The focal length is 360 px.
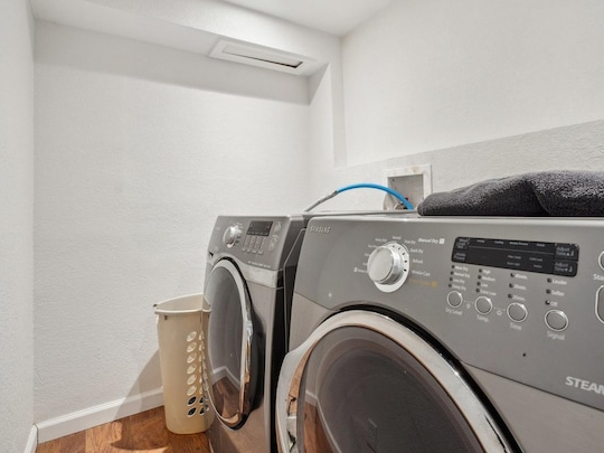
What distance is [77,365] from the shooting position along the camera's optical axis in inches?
66.0

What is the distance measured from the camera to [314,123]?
2.30m

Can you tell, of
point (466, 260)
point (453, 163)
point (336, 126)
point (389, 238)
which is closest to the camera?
point (466, 260)

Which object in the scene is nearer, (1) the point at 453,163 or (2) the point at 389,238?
(2) the point at 389,238

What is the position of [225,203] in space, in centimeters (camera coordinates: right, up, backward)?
(-43, 13, -204)

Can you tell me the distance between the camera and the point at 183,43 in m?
1.88

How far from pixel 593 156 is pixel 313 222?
97 cm

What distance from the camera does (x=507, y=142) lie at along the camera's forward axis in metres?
1.33

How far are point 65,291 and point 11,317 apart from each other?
20.2 inches

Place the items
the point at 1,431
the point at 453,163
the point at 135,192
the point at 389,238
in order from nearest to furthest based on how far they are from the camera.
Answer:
the point at 389,238 < the point at 1,431 < the point at 453,163 < the point at 135,192

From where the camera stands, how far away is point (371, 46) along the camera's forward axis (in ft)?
6.54

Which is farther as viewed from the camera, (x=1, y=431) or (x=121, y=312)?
(x=121, y=312)

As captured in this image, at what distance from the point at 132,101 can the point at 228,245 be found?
1.10m

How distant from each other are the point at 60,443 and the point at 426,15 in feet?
8.26

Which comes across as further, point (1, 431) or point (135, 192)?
point (135, 192)

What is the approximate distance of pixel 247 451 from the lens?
3.20 ft

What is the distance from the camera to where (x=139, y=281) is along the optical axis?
1.81 m

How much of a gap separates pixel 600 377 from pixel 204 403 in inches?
57.5

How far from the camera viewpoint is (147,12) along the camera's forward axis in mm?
1630

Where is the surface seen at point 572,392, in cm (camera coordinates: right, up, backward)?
(27, -17, -36)

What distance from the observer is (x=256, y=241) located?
1.04 meters

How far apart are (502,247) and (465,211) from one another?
19 centimetres

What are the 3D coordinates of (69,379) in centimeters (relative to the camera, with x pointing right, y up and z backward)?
(-105, -70, -166)
